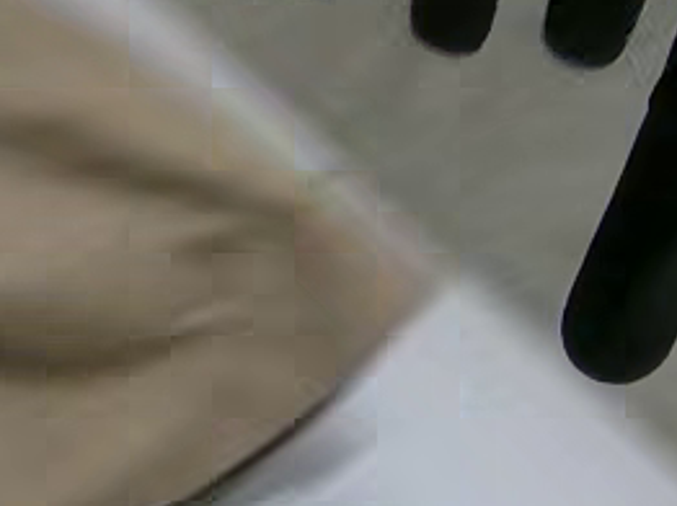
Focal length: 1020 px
Query: Tell me the distance from the viewpoint to the surface at x=531, y=233. In centimeters, please. Answer in JSON.
Result: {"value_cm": 68.1}
Query: Does the surface at x=404, y=138 fall at a range of less than 40 centimeters from the camera? Answer in JSON.
Result: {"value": false}
Query: Say the depth of the surface at x=450, y=481. In centimeters, please. Answer in JSON.
Result: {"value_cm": 47.4}
Query: Find the distance between the surface at x=329, y=460 and the camera. In centimeters, please. Answer in JSON.
Result: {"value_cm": 42.8}
Query: Work out how far the surface at x=440, y=254 is from the surface at x=531, y=233. In centimeters, please. Answer in JSON.
Result: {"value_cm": 6.5}
Query: Estimate depth: the surface at x=96, y=6. In centimeters, please. Answer in JSON.
Result: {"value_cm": 68.4}
Query: Please tell me the depth of the surface at x=440, y=254 as seen from the camera. In centimeters, please. Answer in JSON.
Result: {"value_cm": 71.1}
Query: Work out how far the surface at x=344, y=468 is from the camera's viewpoint. In centimeters, please. Answer in JSON.
Result: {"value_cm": 42.9}
